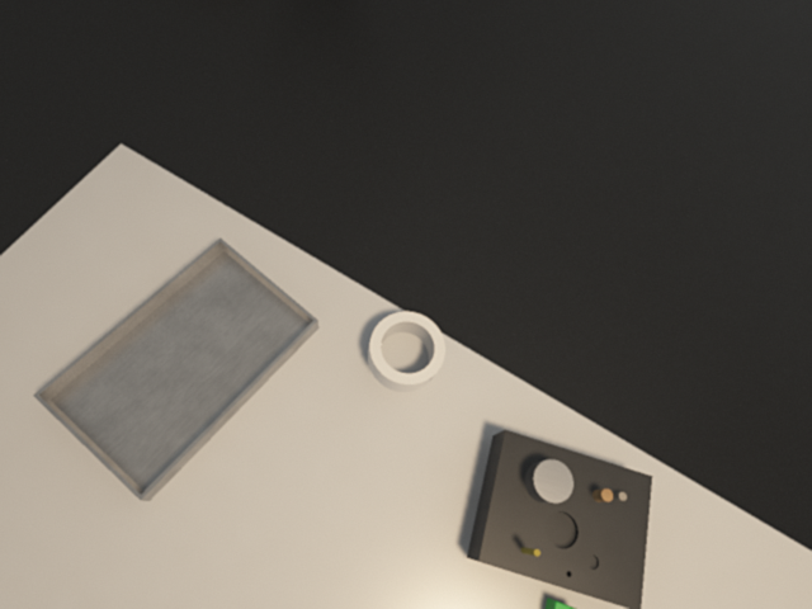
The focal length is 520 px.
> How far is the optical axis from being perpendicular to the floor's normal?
67°
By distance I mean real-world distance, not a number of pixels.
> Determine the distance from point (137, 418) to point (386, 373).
33.2 cm
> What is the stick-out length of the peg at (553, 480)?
3.3 cm
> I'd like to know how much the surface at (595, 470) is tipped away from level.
0°
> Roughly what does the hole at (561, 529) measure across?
4.3 cm
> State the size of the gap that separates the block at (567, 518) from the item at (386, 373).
11.7 cm
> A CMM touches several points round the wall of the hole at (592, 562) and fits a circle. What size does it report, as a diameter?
1.6 cm
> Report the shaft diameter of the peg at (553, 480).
5.1 cm
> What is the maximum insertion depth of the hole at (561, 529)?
0.8 cm
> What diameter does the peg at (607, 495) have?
1.5 cm
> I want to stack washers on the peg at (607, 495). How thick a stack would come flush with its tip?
2.5 cm
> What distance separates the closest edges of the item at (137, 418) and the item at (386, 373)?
7.9 cm
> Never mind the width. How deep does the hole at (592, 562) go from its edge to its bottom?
0.5 cm
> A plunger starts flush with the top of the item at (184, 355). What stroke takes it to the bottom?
2.9 cm
